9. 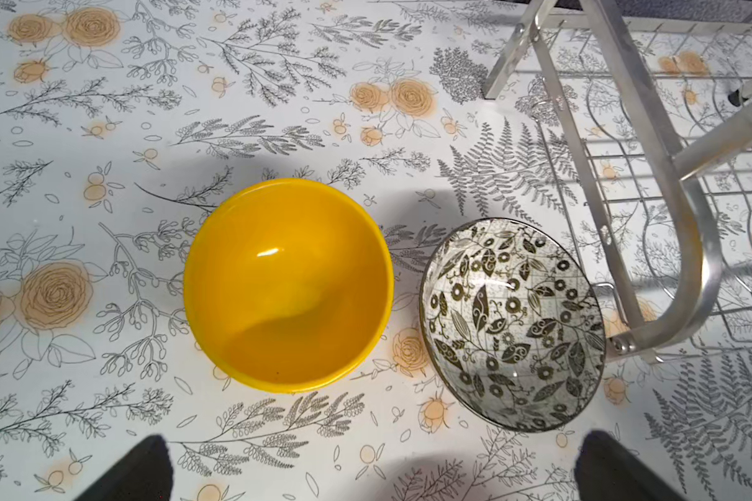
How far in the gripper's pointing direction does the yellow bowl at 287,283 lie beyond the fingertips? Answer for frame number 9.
6.2 inches

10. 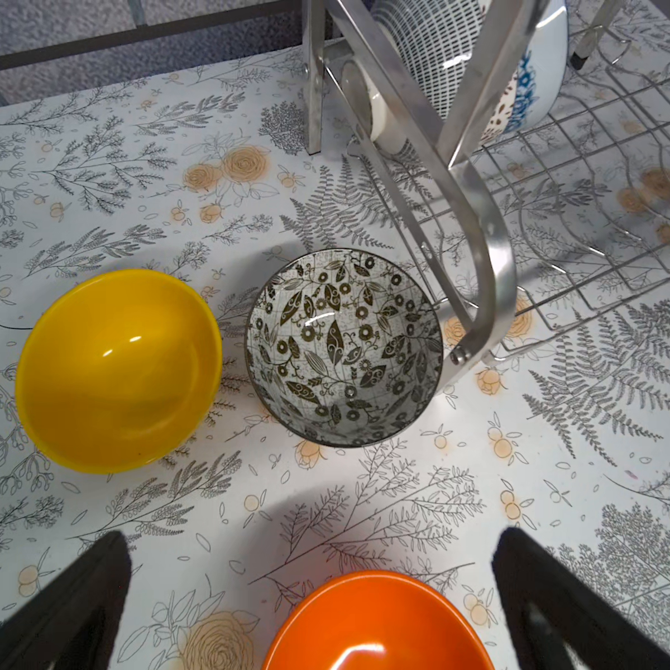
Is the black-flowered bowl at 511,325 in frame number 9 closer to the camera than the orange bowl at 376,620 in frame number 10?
no

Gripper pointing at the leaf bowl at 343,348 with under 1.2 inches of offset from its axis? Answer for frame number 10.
no

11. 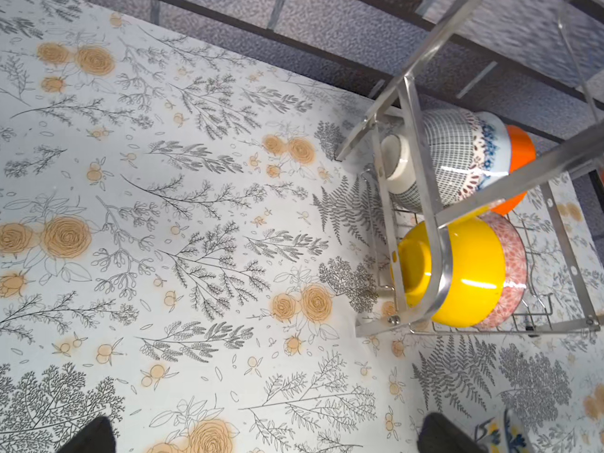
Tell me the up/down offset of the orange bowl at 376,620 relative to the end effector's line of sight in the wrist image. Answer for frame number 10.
down 5.3 inches

